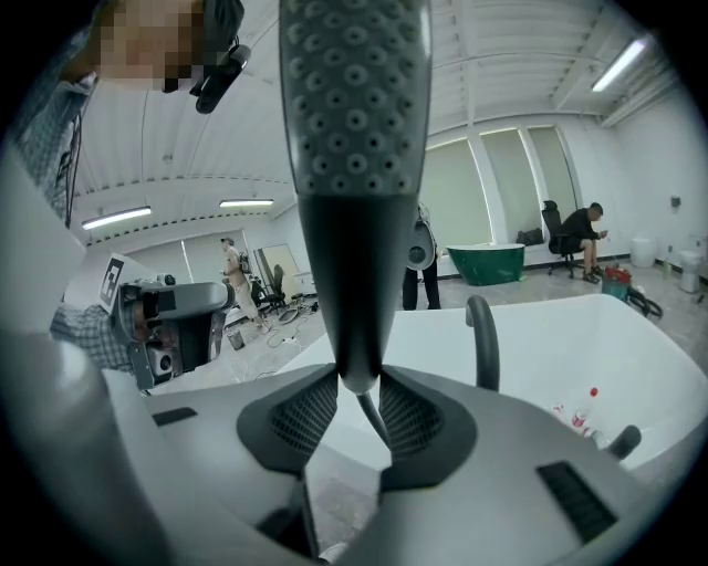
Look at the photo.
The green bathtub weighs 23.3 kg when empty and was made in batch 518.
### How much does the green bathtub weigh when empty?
23.3 kg

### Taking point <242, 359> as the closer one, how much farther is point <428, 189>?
about 0.89 m

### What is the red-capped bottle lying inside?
The large white tub

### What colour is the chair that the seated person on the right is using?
Black

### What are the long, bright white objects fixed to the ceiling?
Light fixtures

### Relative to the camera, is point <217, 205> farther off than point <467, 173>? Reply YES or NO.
YES

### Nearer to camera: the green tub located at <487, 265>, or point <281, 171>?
the green tub located at <487, 265>

